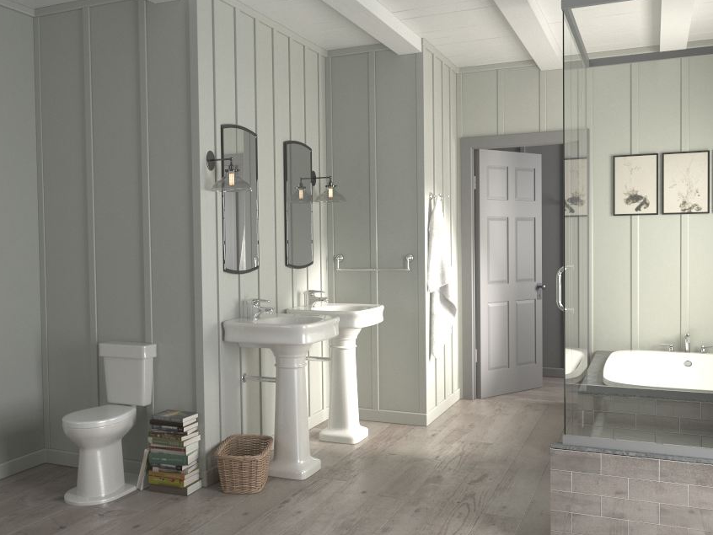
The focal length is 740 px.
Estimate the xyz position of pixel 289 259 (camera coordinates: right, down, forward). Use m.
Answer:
(-0.45, -0.05, 5.01)

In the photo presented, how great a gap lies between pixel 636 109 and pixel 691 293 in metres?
0.78

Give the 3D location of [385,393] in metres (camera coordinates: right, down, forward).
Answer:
(0.21, 0.94, 5.55)

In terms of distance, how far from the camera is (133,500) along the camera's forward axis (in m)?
3.85

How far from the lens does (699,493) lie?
3.07m

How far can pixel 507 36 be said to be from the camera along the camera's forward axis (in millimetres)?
5378

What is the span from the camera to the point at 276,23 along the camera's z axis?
4822mm

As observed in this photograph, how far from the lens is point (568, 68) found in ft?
10.6

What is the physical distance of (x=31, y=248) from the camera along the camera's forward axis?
14.4 feet

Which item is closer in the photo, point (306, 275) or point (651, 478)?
point (651, 478)

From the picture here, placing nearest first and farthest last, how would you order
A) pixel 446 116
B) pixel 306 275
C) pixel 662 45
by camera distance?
pixel 662 45 → pixel 306 275 → pixel 446 116

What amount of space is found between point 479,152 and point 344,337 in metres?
2.24

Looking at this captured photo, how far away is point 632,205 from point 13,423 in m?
3.54

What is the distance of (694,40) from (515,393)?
4.07 metres

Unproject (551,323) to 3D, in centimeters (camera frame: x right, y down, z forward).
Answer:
(188, 54, 740)

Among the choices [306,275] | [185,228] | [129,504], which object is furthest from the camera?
[306,275]

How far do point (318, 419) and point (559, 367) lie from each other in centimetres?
296

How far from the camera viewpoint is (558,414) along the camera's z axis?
5.81 metres

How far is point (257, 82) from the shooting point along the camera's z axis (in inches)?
181

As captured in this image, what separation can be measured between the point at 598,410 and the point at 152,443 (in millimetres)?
2277

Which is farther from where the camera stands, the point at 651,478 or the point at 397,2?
the point at 397,2

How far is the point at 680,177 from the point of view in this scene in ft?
10.2

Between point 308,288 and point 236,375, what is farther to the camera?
point 308,288
